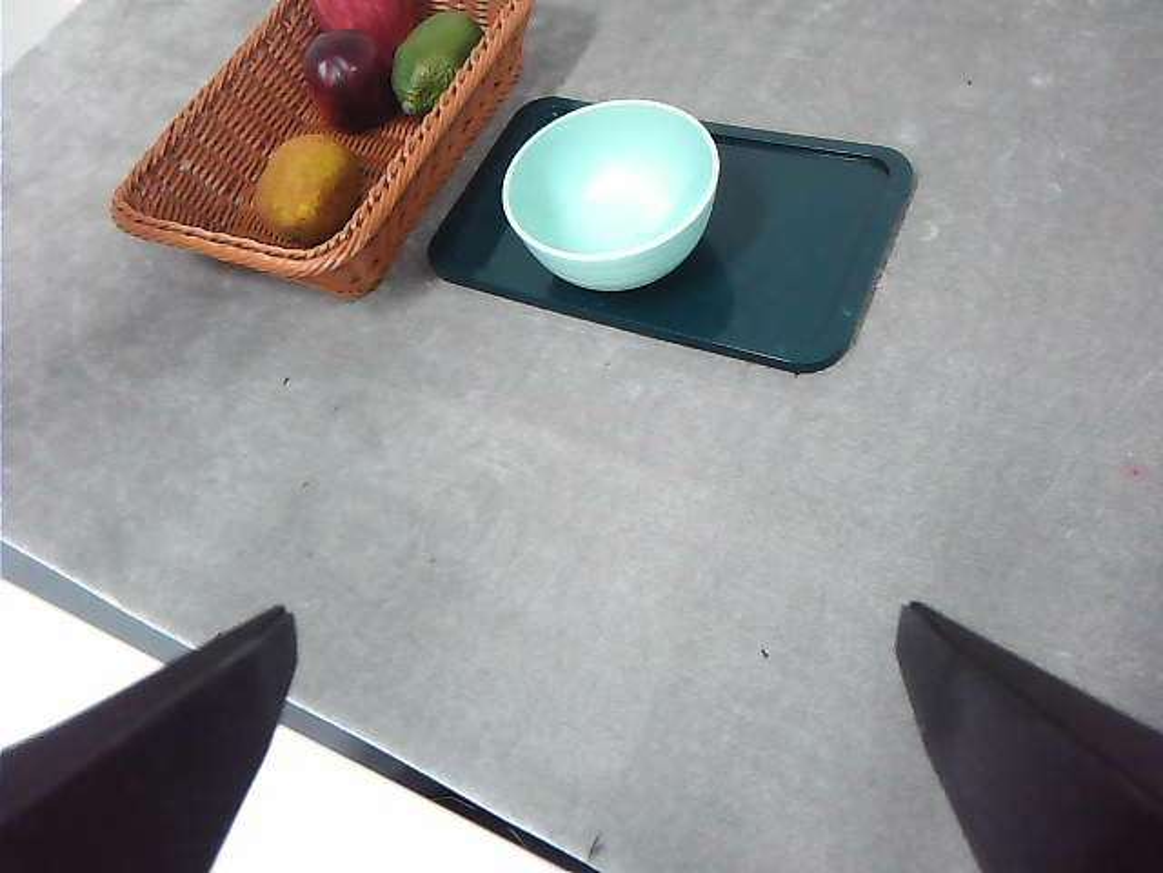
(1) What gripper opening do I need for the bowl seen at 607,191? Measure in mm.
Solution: approximately 119 millimeters
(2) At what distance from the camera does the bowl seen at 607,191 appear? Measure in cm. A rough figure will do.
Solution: approximately 50 centimeters
